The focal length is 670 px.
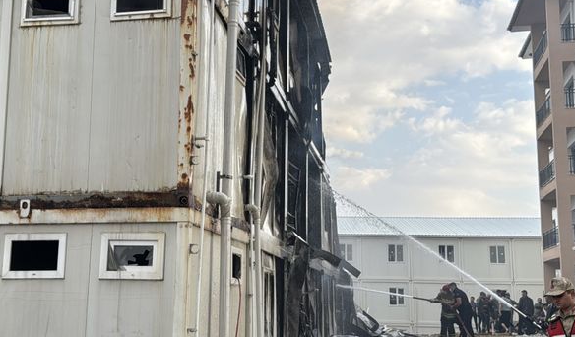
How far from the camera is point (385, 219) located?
55.3 metres

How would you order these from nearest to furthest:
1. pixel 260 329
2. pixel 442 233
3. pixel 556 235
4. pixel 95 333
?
pixel 95 333
pixel 260 329
pixel 556 235
pixel 442 233

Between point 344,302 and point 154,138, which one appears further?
point 344,302

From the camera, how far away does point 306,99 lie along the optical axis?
49.9ft

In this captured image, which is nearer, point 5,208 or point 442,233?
point 5,208

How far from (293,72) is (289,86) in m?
1.00

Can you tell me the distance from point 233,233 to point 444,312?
14.2 metres

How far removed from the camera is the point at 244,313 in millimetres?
8252

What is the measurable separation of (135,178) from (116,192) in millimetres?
222

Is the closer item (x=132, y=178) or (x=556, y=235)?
(x=132, y=178)

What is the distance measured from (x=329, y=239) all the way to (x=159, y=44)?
13.1 m

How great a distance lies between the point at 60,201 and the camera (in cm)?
638

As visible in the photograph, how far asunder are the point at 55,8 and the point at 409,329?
38696 mm

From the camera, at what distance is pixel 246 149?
8.90m

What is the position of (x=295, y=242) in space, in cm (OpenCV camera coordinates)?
(15, 134, 1208)

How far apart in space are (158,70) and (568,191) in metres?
28.4

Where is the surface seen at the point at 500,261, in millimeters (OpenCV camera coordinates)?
(14032, 6146, 45034)

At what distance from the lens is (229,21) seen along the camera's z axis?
7.44 meters

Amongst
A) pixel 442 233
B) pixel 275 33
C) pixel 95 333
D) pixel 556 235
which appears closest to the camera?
pixel 95 333

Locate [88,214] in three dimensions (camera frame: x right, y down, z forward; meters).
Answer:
(-1.91, 0.44, 6.31)

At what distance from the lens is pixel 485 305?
1117 inches

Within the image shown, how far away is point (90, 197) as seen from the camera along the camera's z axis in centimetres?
637

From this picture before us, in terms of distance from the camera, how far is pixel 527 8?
3370cm
